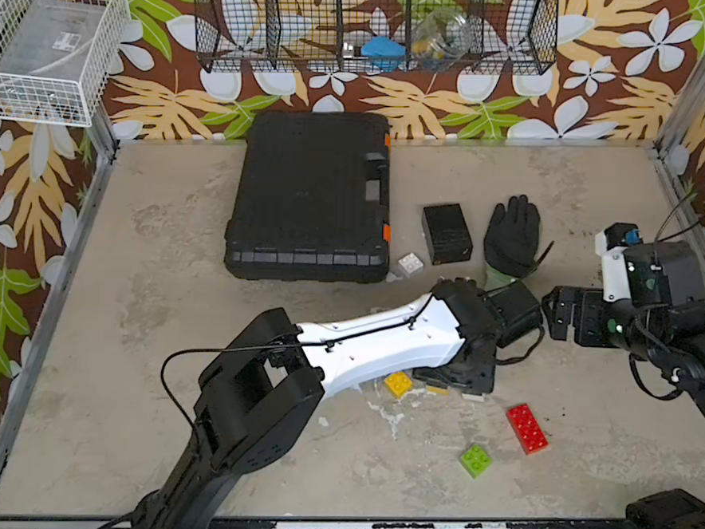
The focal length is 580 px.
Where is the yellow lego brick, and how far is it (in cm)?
(399, 384), 88.8 cm
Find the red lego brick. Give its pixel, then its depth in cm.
(530, 434), 84.5 cm
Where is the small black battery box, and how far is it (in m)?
(450, 240), 1.018 m
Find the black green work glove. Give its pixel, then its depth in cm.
(511, 233), 107.1 cm
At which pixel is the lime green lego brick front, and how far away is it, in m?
(475, 462), 0.819 m
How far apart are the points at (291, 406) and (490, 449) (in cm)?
48.6
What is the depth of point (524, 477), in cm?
82.4
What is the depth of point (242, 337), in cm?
52.9
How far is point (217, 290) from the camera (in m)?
1.01
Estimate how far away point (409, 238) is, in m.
1.09
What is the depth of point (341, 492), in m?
0.81
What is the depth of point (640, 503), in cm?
69.1
